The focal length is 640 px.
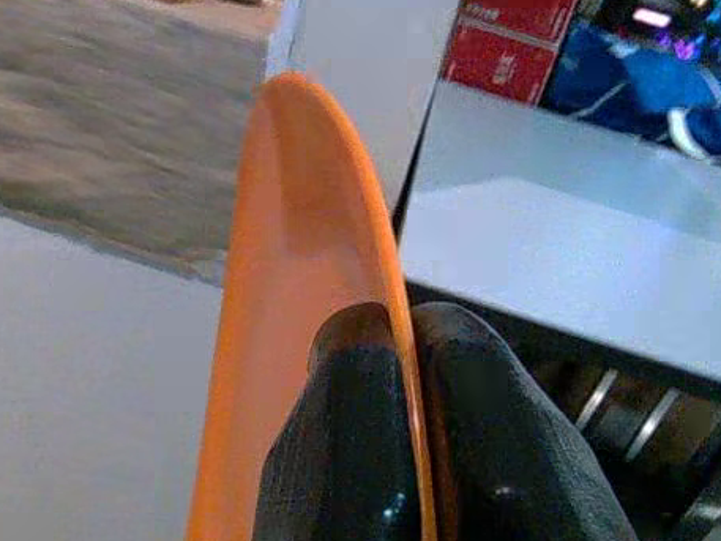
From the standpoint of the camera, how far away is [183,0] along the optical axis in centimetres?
42.2

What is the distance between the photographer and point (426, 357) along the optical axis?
0.261ft

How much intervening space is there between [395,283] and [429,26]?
34.7 cm

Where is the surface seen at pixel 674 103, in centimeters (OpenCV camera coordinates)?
(50.0, -26.6, 102.5)

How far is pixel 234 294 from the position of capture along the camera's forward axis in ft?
0.755

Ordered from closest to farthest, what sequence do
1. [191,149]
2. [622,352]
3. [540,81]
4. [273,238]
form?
1. [273,238]
2. [622,352]
3. [191,149]
4. [540,81]

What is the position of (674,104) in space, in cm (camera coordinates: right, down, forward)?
(50.0, -26.4, 102.5)

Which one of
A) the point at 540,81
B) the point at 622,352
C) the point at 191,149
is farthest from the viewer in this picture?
the point at 540,81

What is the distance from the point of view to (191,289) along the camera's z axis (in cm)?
52.5

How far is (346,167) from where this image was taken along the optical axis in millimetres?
128

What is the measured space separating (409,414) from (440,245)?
13.52 inches

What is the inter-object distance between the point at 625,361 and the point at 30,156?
1.460 ft

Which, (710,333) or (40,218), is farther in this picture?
(40,218)

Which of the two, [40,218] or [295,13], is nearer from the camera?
[295,13]

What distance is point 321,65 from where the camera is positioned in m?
0.423

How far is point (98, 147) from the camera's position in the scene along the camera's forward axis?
47.5 cm

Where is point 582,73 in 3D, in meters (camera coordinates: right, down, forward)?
(0.360, -0.319, 1.044)

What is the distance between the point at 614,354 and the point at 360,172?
0.983ft

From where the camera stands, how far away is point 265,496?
67 mm

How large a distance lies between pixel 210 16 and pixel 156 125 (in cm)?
8.7

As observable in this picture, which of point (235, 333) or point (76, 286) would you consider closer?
point (235, 333)

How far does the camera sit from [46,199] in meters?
0.511
